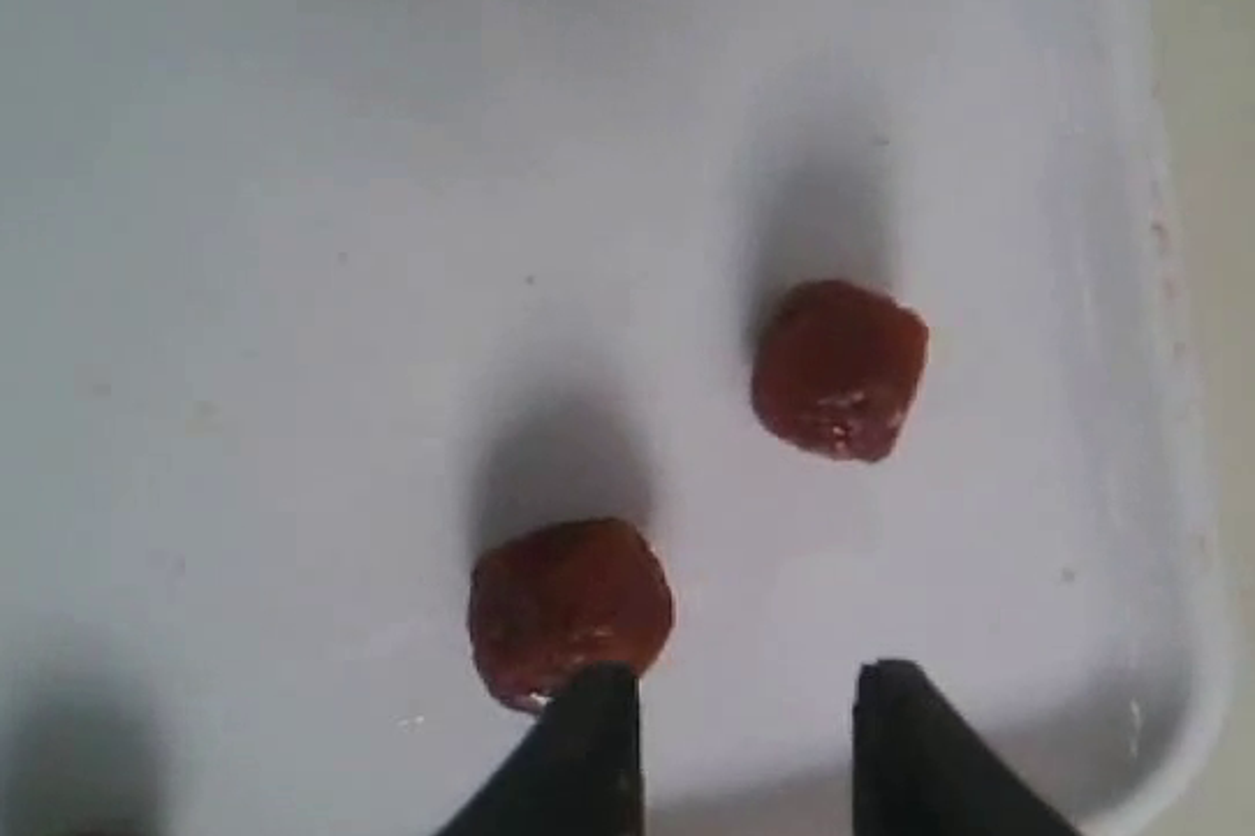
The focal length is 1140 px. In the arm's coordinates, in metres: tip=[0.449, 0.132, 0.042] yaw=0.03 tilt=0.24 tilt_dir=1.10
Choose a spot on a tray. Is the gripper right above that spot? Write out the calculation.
Tray: pixel (404, 225)
Where the gripper would land: (697, 589)
Gap right in the picture ~ -0.043 m
Gap up in the picture ~ 0.054 m
Picture right, in the arm's axes = (cos(yaw), sin(yaw)) = (cos(0.03), sin(0.03)) = (1.000, 0.030)
Picture up, in the arm's axes = (-sin(yaw), cos(yaw)) = (-0.030, 1.000)
Move = gap right * picture right + gap up * picture up = -0.043 * (1.000, 0.030) + 0.054 * (-0.030, 1.000) = (-0.045, 0.053) m
Goal = tip + move = (0.449, 0.132) + (-0.045, 0.053) = (0.404, 0.185) m
Length of the move = sqrt((-0.045)**2 + 0.053**2) = 0.070 m
Lined up (within 0.02 m)? 0.070 >= 0.02, so no
